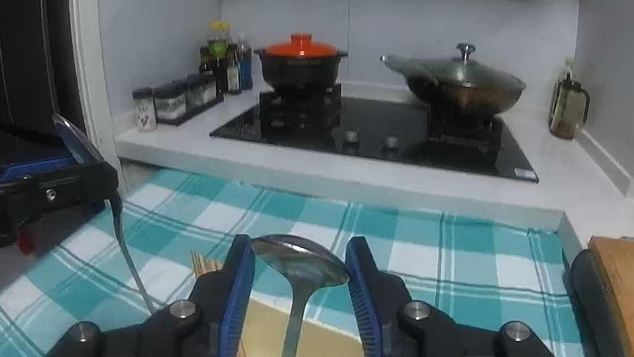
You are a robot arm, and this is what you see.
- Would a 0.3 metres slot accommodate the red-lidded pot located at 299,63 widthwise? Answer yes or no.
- yes
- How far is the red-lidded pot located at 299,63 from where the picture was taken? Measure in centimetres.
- It's roughly 80.2 centimetres from the lens.
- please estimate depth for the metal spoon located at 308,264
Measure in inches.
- Somewhere near 4.6 inches.
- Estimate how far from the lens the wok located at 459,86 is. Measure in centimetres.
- Depth: 63.4 centimetres.
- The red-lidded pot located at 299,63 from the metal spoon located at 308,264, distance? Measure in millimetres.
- Approximately 730 millimetres.
